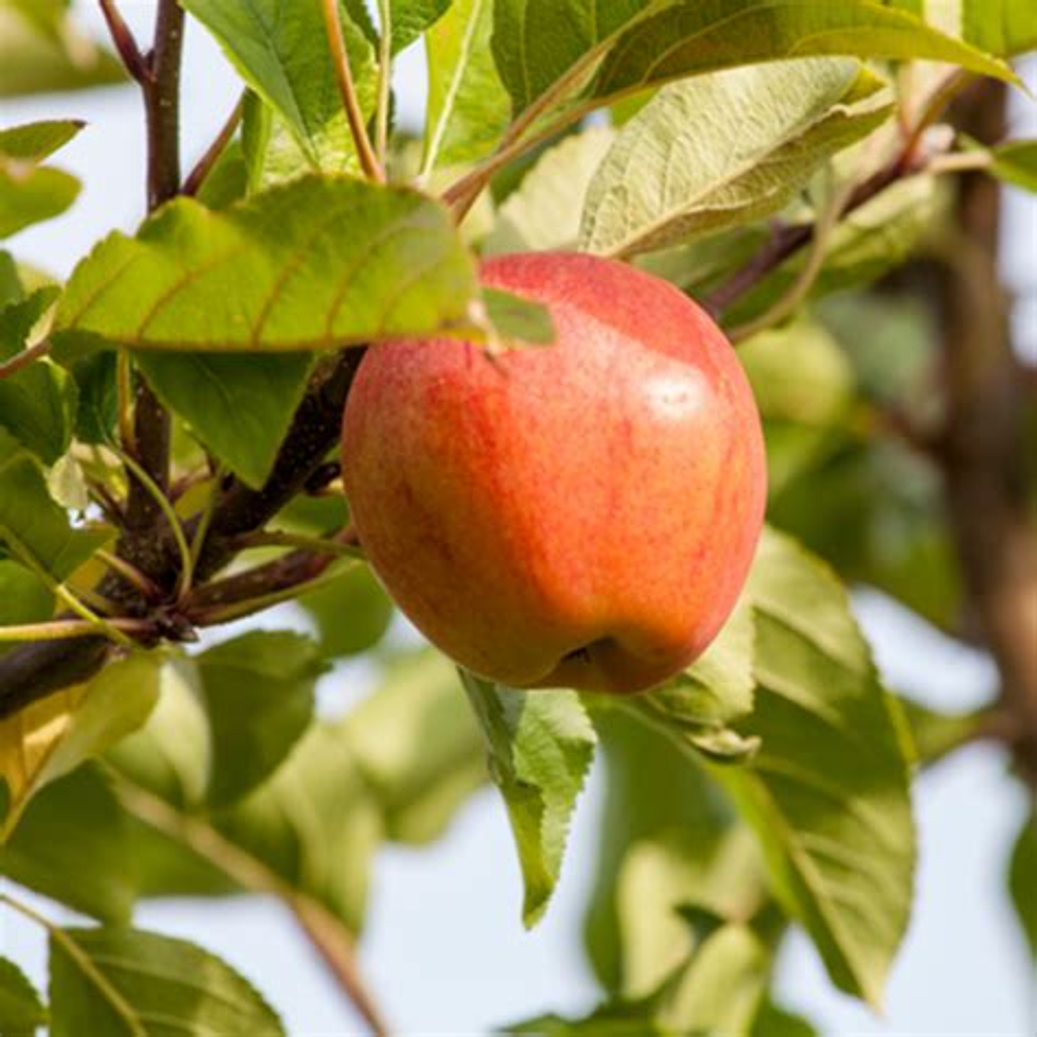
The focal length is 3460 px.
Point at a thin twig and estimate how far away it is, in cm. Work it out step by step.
Pixel: (213, 152)
Edges: (187, 193), (243, 95)
Apparent span = √((243 − 187)² + (193 − 95)²) = 113 px
Real span ≈ 2.0 cm
Depth = focal length × real span / apparent span = 3460 × 2.0 / 113 = 61.2 cm
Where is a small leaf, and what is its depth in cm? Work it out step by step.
Pixel: (278, 274)
Edges: (64, 296), (467, 257)
Apparent span = √((467 − 64)² + (296 − 257)²) = 405 px
Real span ≈ 6.2 cm
Depth = focal length × real span / apparent span = 3460 × 6.2 / 405 = 53.0 cm
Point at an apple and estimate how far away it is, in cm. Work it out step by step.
Pixel: (563, 480)
Edges: (458, 659), (677, 292)
Apparent span = √((677 − 458)² + (659 − 292)²) = 427 px
Real span ≈ 7.0 cm
Depth = focal length × real span / apparent span = 3460 × 7.0 / 427 = 56.7 cm
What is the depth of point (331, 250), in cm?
52.6
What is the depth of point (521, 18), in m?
0.61
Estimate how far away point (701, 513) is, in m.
0.57
